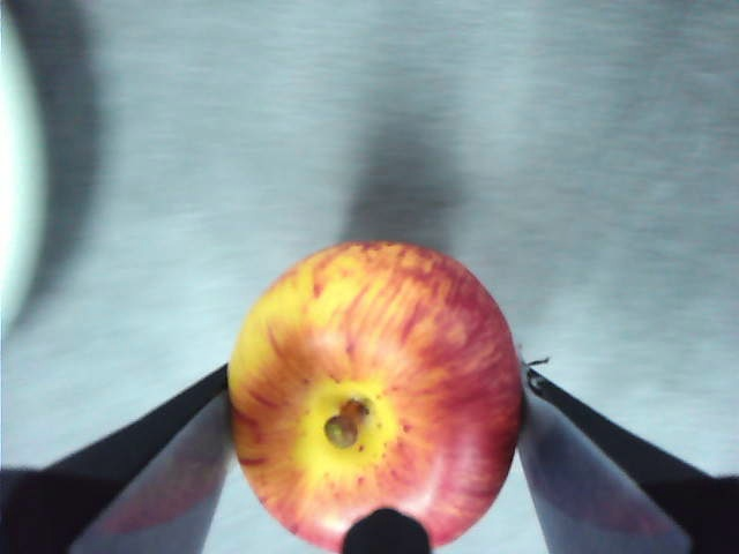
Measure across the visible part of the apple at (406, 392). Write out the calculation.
Real size ~ 6.3 cm
Opposite edges: (231, 403), (521, 386)
Size in pixels = sqrt((521 - 231)**2 + (403 - 386)**2) = 290 px
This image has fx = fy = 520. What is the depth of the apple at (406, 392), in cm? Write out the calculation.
Depth = focal length * real size / size in pixels = 520 * 6.3 / 290 = 11.3 cm
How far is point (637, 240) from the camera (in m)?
0.165
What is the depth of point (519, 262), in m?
0.170
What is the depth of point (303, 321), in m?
0.107
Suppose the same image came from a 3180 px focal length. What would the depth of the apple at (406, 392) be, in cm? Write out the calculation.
Depth = focal length * real size / size in pixels = 3180 * 6.3 / 290 = 69.1 cm
